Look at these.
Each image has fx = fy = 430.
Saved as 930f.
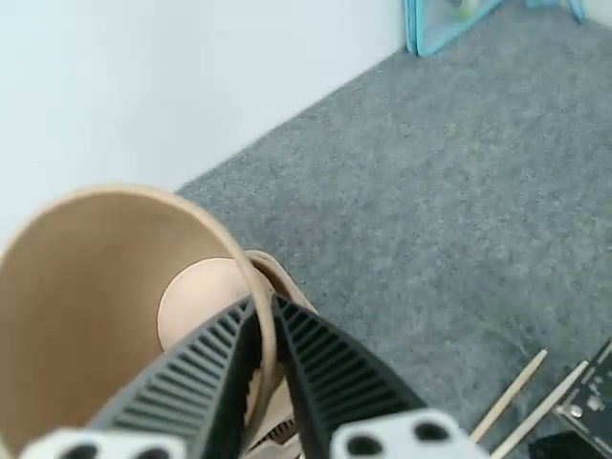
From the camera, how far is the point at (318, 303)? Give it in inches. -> 13.8
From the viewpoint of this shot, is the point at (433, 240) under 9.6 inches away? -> nope
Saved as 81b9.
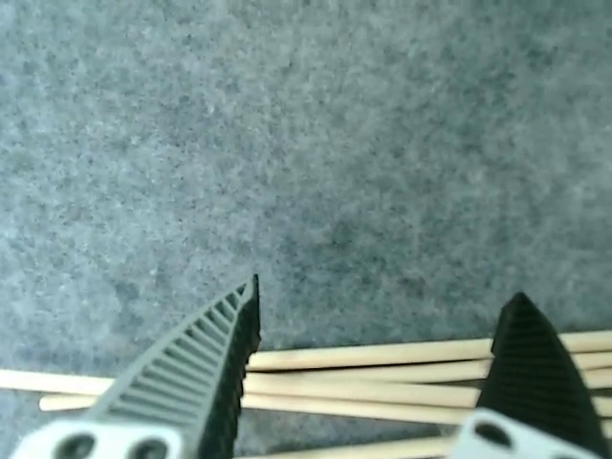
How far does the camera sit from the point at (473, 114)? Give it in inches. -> 4.9
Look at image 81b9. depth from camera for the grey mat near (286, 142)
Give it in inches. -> 5.1
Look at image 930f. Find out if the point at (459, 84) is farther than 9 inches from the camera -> yep
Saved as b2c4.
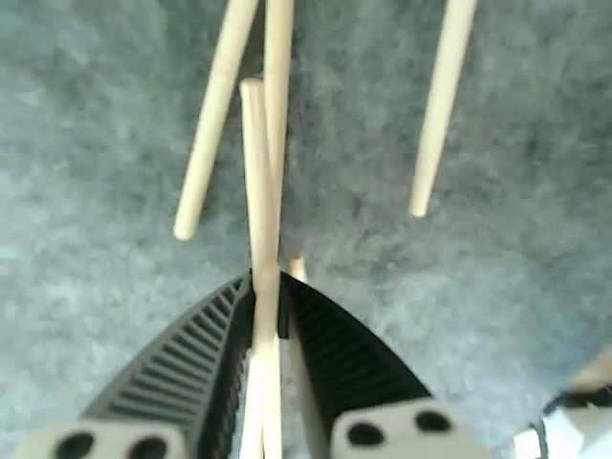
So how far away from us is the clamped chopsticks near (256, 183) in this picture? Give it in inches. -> 4.6
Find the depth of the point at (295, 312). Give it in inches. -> 4.5
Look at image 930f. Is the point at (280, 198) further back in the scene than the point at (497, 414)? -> yep
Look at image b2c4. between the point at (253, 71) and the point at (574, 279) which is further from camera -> point at (574, 279)
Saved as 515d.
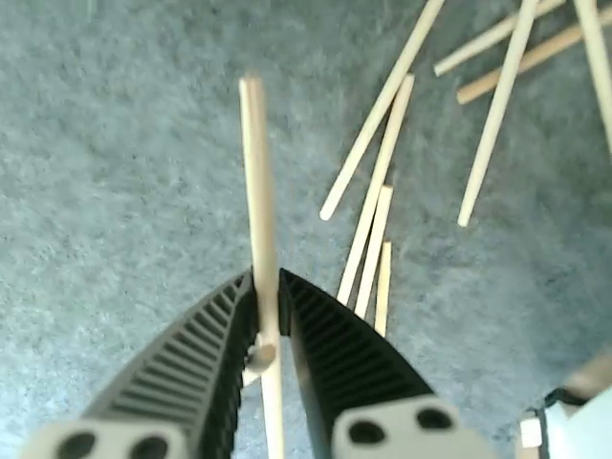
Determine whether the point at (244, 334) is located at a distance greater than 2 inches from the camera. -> yep
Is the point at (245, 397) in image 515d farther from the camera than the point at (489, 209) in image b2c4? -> yep
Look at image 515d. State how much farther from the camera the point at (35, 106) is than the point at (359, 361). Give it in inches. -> 4.2
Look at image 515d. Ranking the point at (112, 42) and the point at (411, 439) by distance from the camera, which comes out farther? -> point at (112, 42)
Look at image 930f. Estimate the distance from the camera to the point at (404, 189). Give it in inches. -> 15.3
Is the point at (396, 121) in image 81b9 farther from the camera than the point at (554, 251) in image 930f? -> nope
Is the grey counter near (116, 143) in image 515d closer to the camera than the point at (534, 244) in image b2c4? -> nope
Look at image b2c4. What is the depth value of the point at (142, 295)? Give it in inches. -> 5.3
